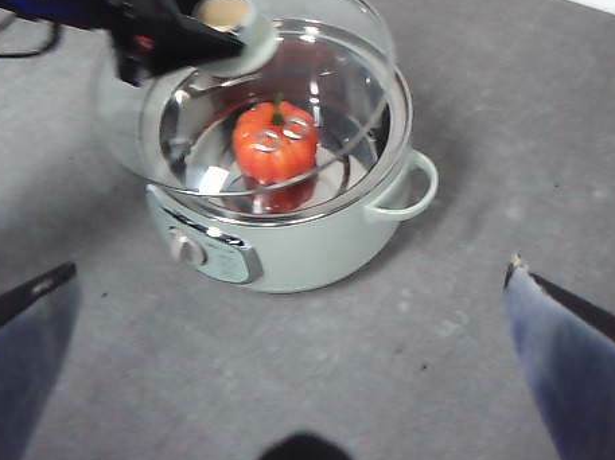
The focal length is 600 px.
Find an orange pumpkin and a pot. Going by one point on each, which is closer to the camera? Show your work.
Orange pumpkin: pixel (273, 144), depth: about 53.6 cm
Pot: pixel (298, 237), depth: about 46.9 cm
Compare the depths: 46.9 < 53.6
Closer: pot
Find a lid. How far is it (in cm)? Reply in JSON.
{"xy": [298, 23], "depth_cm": 57.1}
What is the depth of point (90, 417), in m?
0.505
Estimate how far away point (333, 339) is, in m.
0.534
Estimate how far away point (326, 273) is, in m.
0.524
